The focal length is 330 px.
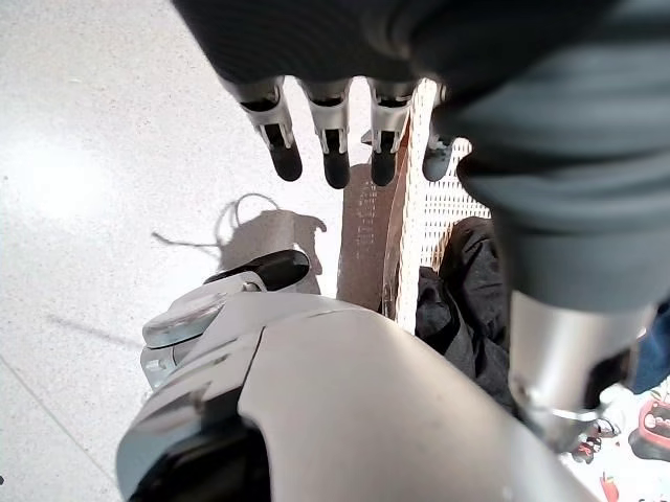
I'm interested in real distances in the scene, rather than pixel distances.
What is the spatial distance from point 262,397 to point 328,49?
7.4 centimetres

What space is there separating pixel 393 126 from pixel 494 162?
0.103m

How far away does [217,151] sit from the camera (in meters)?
0.565

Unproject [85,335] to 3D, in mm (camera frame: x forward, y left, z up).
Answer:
(538, 424, -110)

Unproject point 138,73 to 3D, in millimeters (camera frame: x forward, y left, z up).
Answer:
(538, 336, 323)

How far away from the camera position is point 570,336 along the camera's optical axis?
2.45 inches

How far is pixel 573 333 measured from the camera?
6.2cm

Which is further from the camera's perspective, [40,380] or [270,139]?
[40,380]

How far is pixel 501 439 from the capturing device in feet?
0.200

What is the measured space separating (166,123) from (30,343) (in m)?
0.419

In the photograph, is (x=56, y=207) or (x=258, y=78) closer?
(x=258, y=78)

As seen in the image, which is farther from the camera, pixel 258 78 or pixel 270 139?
pixel 270 139

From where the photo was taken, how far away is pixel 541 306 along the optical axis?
0.063m

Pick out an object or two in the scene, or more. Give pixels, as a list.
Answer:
- black garment (460, 303)
- basket (444, 198)

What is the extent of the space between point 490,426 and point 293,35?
0.278 feet

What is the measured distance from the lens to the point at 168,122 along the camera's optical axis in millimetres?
550

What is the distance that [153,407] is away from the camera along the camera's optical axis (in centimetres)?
7.6

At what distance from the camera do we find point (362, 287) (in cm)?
61.0
